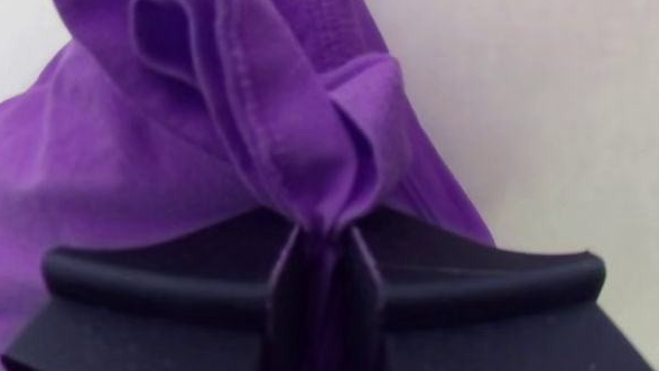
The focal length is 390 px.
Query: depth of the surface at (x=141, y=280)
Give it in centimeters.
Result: 4.0 cm
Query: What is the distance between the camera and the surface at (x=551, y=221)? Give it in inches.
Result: 5.3 in
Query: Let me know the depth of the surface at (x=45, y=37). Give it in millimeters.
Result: 153 mm
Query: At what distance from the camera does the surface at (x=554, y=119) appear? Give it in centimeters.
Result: 12.9 cm
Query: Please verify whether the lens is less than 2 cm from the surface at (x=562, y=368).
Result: No
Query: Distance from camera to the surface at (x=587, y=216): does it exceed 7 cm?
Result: Yes
